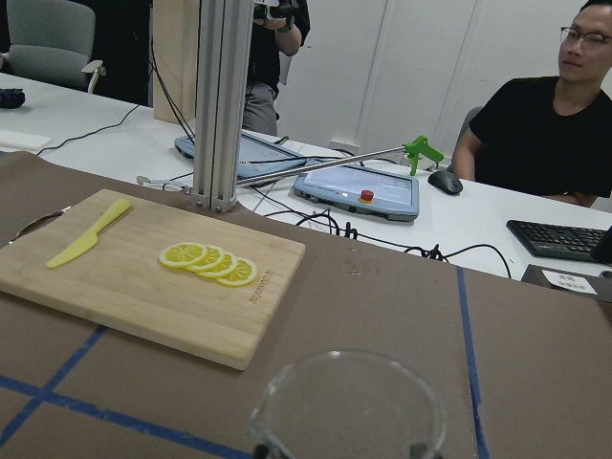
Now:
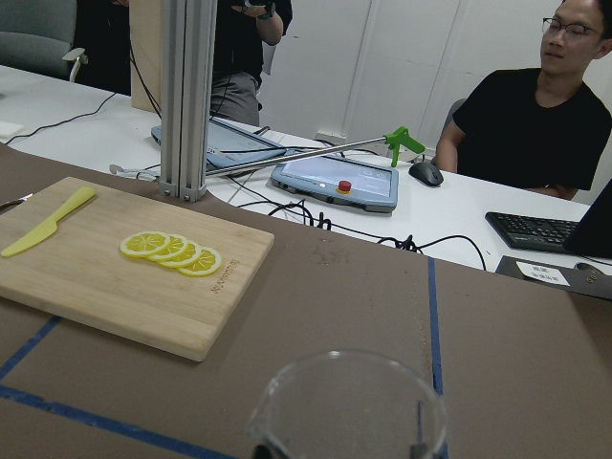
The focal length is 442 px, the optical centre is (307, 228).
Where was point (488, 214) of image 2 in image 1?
[509, 222]
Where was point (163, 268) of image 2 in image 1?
[202, 278]
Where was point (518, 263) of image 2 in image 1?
[544, 272]
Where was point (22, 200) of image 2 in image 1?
[62, 212]
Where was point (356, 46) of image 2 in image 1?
[369, 55]
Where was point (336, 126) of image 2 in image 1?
[349, 134]
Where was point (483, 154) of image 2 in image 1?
[500, 162]
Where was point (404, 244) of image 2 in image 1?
[430, 253]
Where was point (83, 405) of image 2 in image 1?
[135, 413]
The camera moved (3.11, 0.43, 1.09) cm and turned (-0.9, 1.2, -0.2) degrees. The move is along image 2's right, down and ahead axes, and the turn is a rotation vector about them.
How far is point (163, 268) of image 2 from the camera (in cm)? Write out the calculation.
In image 1: (202, 278)
Lens distortion: small
With the camera's turn undone = (202, 278) rotated by (0.9, -1.2, 0.2) degrees = (192, 271)
Parallax in x = 192 − 163 = 29 px
Pixels from centre = 192 − 307 = -115 px
Depth = (focal length × move right − pixels from centre × move ahead) / parallax = (442 × 3.11 − (-115) × 1.09) / 29 = (1374.62 − (-125.35)) / 29 = 1499.97 / 29 = 51.7 cm
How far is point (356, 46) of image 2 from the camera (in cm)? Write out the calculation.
In image 1: (369, 55)
Lens distortion: small
With the camera's turn undone = (369, 55) rotated by (0.9, -1.2, 0.2) degrees = (361, 48)
Parallax in x = 361 − 356 = 5 px, too small to triangulate
Depth by eye ≈ 234.3 cm
